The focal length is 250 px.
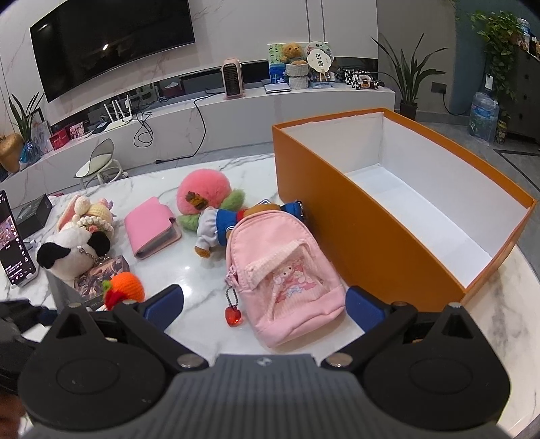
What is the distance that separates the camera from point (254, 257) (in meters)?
0.23

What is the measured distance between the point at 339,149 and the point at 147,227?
1.052 feet

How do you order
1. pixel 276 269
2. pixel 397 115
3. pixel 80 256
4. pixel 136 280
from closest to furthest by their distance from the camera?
pixel 276 269
pixel 136 280
pixel 80 256
pixel 397 115

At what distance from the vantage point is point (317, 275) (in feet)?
0.73

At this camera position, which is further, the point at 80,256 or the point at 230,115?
the point at 230,115

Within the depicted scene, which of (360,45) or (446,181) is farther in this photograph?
(360,45)

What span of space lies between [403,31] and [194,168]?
71.82 inches

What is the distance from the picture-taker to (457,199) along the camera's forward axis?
0.947ft

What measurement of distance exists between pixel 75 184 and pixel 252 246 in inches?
77.12

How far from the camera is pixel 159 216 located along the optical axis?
1.159ft

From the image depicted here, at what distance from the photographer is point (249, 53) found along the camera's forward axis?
1.33 metres

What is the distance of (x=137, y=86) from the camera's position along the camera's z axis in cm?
136.9

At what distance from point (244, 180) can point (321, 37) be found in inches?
57.35

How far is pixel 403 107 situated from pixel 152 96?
67.28 inches

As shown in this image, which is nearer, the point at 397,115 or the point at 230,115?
the point at 397,115

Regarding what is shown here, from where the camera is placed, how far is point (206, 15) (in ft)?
3.66

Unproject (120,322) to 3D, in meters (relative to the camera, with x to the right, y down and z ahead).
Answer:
(-0.050, 0.033, 0.073)

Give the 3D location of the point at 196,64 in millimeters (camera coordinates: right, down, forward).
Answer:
(-442, -1045, 1341)

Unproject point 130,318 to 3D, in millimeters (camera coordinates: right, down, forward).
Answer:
(-46, 31, 73)

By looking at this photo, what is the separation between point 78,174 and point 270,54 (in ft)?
4.58

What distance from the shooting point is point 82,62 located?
3.529 ft

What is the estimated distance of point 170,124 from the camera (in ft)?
4.42

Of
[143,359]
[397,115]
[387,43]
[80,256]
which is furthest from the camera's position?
[387,43]
